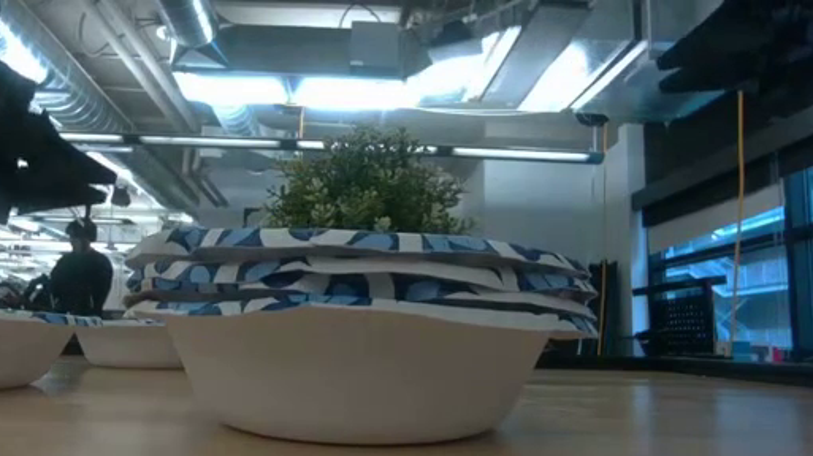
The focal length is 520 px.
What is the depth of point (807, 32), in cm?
40.4
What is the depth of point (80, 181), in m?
0.461
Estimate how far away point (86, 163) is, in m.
0.466
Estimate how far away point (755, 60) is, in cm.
45.6
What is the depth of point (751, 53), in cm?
45.9
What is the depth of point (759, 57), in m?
0.454
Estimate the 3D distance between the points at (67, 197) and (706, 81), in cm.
60.3
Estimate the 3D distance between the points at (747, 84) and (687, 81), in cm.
4.7
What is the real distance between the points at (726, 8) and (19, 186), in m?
0.633
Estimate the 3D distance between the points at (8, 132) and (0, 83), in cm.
4.1
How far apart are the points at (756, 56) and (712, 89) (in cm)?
4.1
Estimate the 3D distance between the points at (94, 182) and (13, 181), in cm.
8.1
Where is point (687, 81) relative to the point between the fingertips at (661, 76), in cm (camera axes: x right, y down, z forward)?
2.6, 0.3, 0.4
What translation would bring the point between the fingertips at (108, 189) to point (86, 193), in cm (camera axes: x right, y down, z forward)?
-2.5, 0.3, 0.7
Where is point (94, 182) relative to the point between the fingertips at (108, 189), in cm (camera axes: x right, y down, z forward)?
0.1, 0.0, -3.0
